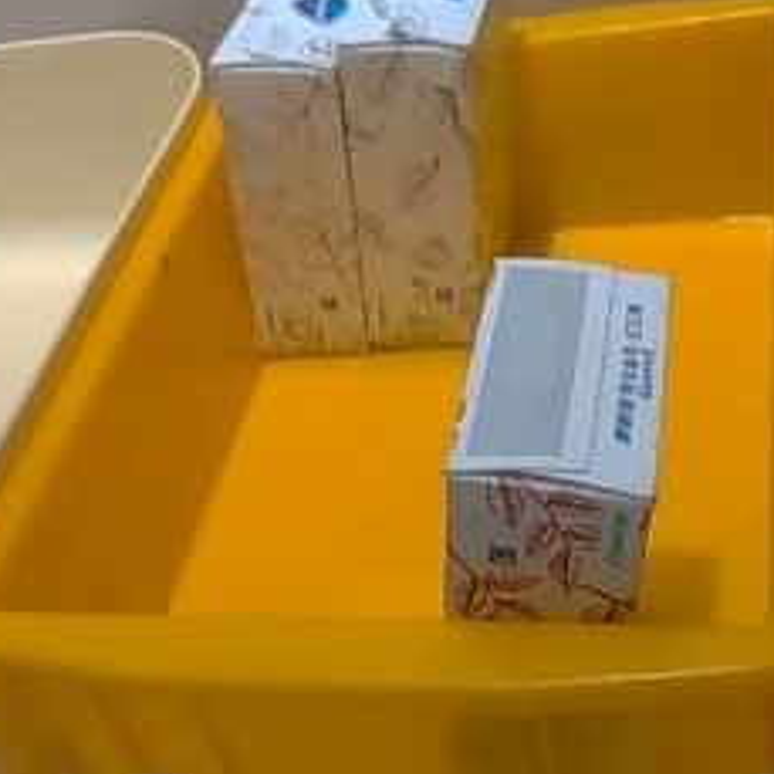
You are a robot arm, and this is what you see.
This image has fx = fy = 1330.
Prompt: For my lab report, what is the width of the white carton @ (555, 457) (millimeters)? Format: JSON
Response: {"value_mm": 35}

